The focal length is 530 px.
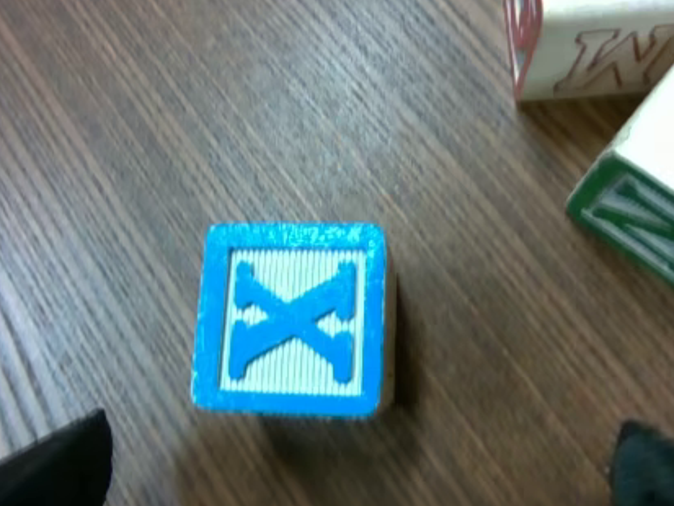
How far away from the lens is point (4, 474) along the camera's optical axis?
0.072 metres

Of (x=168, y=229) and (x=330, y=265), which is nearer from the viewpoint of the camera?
(x=330, y=265)

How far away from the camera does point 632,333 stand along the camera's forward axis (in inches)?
4.00

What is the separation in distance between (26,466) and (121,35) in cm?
10.7

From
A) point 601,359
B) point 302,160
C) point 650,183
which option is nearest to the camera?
point 650,183

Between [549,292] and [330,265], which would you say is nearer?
[330,265]

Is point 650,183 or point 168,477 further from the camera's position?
point 168,477

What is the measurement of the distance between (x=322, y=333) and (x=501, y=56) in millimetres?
80

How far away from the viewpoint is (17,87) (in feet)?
0.458

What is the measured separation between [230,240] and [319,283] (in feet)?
0.054

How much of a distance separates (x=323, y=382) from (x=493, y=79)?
0.262ft

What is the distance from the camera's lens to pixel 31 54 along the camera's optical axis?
14.1 cm

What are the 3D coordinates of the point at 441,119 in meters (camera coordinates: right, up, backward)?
(0.024, 0.030, -0.118)

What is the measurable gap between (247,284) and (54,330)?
63 millimetres

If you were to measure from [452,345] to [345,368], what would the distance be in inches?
1.38

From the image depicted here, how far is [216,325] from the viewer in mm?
85

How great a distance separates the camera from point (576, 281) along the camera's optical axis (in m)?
0.106

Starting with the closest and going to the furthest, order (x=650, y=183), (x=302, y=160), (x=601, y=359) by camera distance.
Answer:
(x=650, y=183), (x=601, y=359), (x=302, y=160)

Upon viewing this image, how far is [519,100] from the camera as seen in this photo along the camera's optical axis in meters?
0.113

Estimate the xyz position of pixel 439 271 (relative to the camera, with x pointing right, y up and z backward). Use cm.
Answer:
(2.2, -0.4, -11.1)

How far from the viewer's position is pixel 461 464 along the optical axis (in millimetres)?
102

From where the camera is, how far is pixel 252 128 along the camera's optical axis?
0.126 m

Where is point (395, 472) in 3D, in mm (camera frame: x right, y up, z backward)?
(12, -43, -103)
